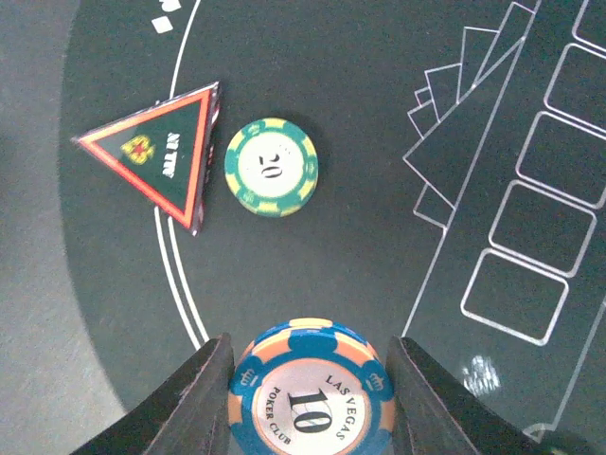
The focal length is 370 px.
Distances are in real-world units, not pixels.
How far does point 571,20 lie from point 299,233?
0.539ft

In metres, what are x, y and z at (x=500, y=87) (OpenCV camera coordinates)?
(0.096, -0.067, 0.175)

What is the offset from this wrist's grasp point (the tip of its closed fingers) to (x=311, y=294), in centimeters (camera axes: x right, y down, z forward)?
(0.3, -0.3, 7.9)

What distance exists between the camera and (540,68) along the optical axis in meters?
0.175

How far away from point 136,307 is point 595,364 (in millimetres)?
222

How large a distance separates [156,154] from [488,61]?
160 millimetres

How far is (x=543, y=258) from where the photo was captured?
0.579ft

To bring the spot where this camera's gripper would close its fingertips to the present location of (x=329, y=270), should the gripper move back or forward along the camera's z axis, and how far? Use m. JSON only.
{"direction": "forward", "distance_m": 0.079}

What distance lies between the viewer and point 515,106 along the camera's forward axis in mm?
175

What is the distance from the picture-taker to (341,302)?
0.175 metres

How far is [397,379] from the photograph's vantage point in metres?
0.081

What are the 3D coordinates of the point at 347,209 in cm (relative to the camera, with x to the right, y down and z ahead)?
(2.2, -0.9, 17.4)

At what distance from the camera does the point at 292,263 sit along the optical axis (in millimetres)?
174

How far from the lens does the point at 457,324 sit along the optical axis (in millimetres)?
176

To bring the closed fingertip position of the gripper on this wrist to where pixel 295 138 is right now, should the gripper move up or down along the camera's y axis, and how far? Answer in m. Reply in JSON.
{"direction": "up", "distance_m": 0.072}

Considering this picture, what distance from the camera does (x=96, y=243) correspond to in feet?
0.563

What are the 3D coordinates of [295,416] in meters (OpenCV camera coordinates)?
(-0.001, 0.041, 0.080)

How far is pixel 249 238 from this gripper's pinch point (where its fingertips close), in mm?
87

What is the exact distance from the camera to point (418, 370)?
0.073 metres

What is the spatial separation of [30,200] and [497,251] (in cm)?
22.2

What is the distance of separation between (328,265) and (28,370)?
150mm

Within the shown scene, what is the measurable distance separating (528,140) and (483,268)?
2.55 inches
